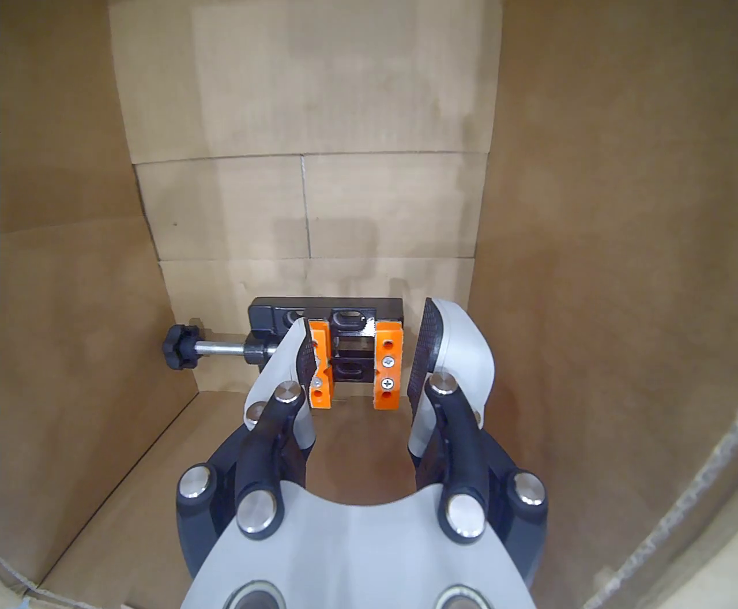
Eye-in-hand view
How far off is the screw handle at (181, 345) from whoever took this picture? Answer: ~19.1cm
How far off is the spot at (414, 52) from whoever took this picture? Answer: ~14.2cm
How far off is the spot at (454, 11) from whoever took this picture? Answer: ~13.4cm
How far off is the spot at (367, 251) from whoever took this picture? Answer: ~18.8cm
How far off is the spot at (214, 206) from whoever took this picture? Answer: ~17.8cm
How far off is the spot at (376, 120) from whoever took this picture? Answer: ~15.6cm
